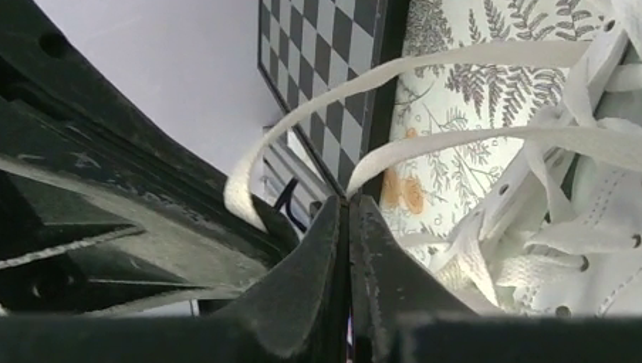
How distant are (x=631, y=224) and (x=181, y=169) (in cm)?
11.0

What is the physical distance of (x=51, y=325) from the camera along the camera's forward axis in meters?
0.036

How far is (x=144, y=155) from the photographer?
0.149 meters

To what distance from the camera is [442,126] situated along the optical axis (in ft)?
1.264

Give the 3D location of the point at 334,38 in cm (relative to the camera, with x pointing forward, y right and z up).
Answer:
(48.1, 1.1, 11.3)

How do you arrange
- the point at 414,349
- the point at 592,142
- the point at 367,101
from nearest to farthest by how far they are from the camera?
the point at 414,349, the point at 592,142, the point at 367,101

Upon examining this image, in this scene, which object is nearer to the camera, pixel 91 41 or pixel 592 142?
pixel 592 142

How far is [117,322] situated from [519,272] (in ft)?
0.459

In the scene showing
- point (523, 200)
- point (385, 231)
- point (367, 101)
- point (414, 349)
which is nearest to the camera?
point (414, 349)

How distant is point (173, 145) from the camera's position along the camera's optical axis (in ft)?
0.501

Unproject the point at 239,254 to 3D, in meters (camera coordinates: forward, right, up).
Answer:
(0.145, -0.019, -0.017)

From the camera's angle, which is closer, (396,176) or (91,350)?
(91,350)

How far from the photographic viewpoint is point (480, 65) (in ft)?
1.107

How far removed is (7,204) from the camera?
0.167 meters

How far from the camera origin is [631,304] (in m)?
0.153

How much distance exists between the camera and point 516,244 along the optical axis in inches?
6.37

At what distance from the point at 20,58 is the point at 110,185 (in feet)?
0.135

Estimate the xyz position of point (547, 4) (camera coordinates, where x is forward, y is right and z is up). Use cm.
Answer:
(27.9, 10.7, 8.3)

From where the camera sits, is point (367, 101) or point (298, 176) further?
point (298, 176)

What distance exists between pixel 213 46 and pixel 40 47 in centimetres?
61.1

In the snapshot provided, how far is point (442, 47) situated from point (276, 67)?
0.311 m

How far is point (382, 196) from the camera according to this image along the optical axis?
1.590 ft

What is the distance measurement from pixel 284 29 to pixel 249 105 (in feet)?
0.699
